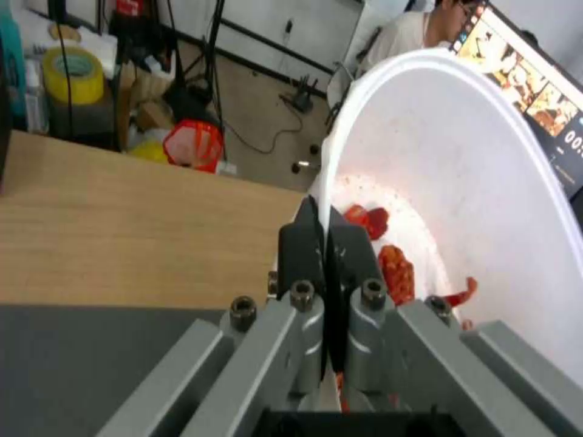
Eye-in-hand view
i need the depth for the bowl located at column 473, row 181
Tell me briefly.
About 22.4 cm from the camera.
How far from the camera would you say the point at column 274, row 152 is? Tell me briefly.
232.9 cm.
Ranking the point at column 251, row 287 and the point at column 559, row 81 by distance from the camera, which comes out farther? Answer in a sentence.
My answer is the point at column 559, row 81.
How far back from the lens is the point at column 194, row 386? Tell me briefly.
Close to 7.3 cm.
